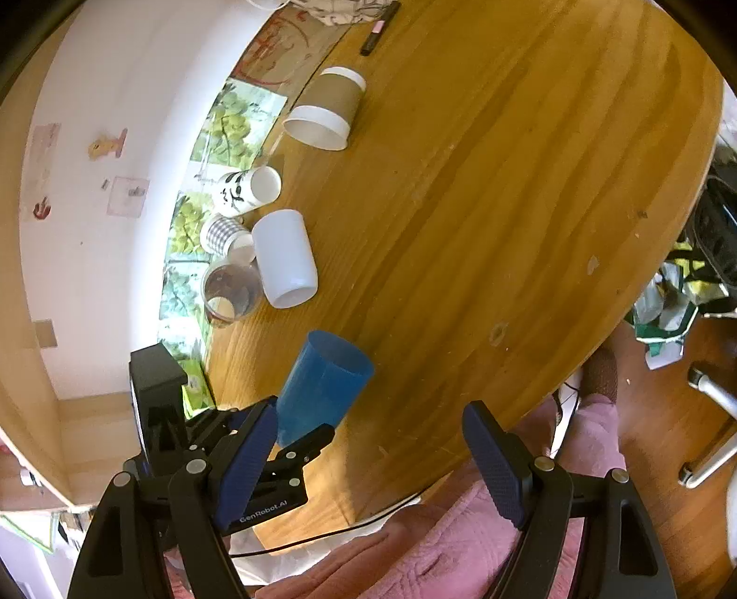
Straight-line distance, pixel x=216, y=468 to the checked paper cup @ x=225, y=236, in mm? Number only.
361

Check whether the camera can see a printed cup. Yes or no?
Yes

Where in the image can you see a white cup?
x=286, y=259

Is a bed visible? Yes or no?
No

